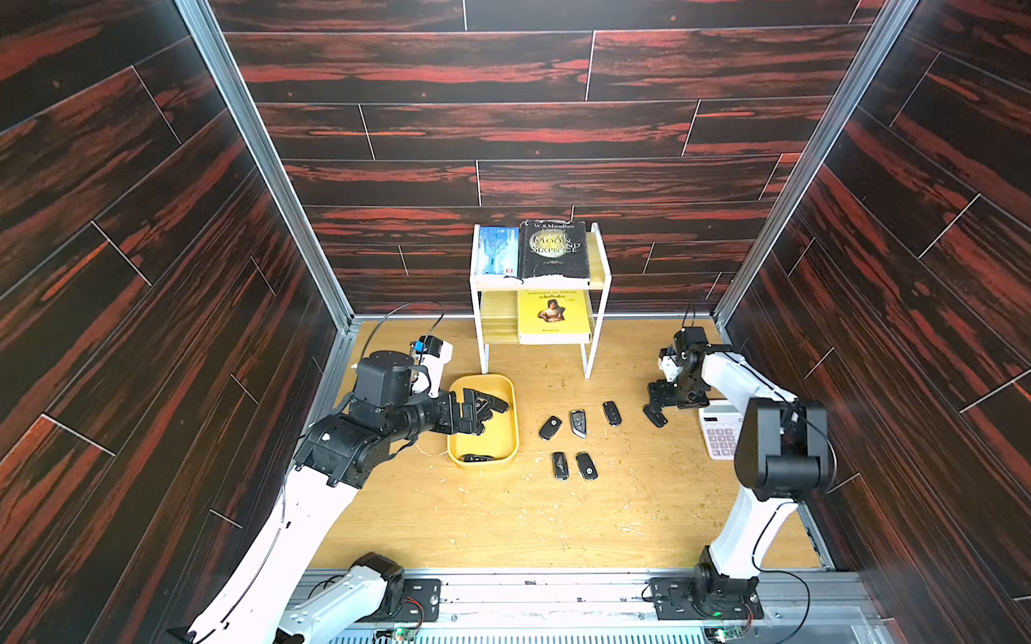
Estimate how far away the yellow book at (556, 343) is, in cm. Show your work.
Physical size ≈ 17.1 cm
Edge pixels: (520, 344), (591, 342)
Size in pixels = √((591 - 520)² + (344 - 342)²) = 71 px
Focal length ≈ 390 px
Distance from the camera = focal length × physical size / size in pixels = 390 × 17.1 / 71 = 93.9 cm
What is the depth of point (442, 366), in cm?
60.2
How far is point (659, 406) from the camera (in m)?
0.90
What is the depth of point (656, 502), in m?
0.88
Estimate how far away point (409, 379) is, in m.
0.52
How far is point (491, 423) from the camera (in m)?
1.00
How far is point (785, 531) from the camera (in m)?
0.57
